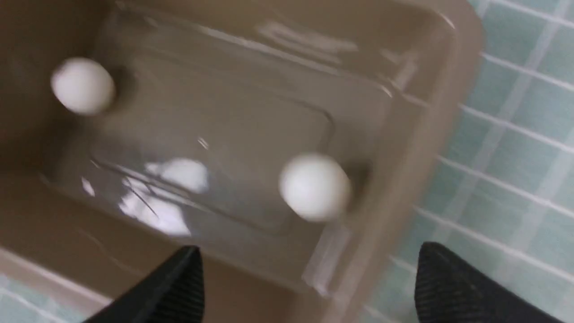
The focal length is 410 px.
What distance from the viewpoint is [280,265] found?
29.1cm

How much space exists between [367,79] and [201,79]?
12.4 cm

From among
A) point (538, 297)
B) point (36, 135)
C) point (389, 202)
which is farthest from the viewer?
point (36, 135)

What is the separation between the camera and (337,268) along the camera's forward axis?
228 mm

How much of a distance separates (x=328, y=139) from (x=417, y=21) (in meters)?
0.104

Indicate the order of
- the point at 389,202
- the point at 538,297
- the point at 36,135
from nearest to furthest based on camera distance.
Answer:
the point at 389,202 → the point at 538,297 → the point at 36,135

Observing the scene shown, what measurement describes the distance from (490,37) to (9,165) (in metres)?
0.356

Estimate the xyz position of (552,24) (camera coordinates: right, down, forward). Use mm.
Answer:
(176, -99, 278)

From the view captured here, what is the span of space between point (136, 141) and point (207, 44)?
9.3 centimetres

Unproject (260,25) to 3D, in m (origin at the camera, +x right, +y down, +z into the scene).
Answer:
(-0.025, -0.102, 0.292)

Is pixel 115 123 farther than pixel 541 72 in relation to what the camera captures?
Yes

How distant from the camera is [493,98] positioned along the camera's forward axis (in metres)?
0.281

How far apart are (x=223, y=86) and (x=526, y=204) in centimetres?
22.8

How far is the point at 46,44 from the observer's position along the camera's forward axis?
29.4cm

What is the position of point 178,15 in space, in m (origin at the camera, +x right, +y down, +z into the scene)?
(-0.091, -0.119, 0.317)

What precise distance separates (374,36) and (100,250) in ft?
0.708

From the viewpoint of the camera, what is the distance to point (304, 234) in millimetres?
290

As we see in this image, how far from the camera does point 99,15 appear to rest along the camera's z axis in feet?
1.057

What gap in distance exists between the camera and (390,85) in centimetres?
28.5

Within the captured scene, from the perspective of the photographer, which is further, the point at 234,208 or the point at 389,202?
the point at 234,208

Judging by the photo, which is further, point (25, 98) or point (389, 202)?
point (25, 98)

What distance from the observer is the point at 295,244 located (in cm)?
29.0

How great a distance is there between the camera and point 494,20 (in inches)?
11.21
